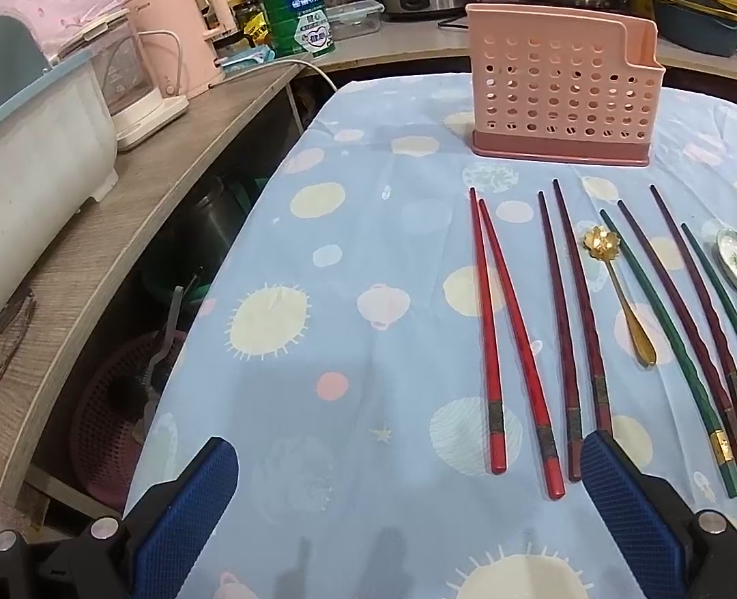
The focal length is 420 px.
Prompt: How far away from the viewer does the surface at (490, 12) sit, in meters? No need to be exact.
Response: 0.28m.

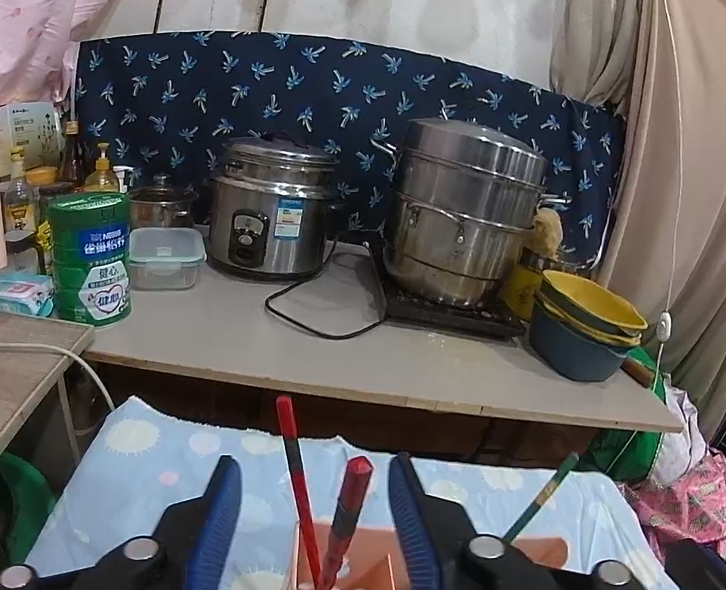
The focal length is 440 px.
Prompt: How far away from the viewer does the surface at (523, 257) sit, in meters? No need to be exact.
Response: 0.96m.

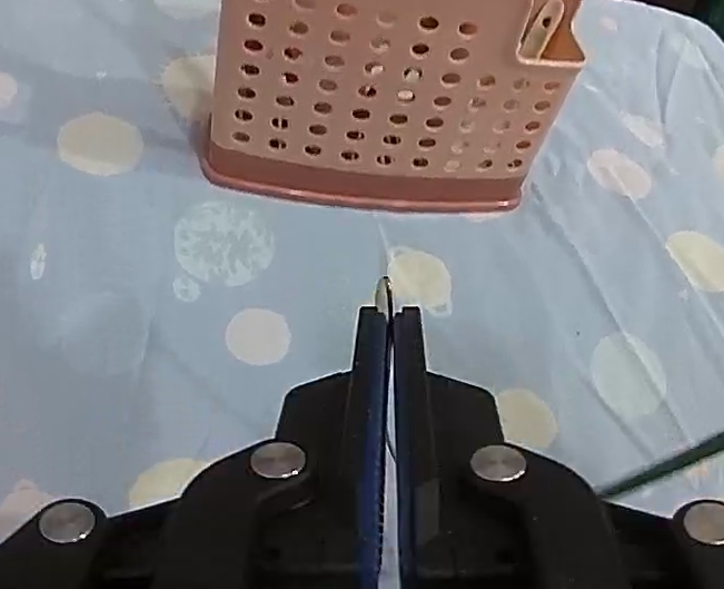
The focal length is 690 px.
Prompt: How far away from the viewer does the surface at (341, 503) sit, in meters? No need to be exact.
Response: 0.08m.

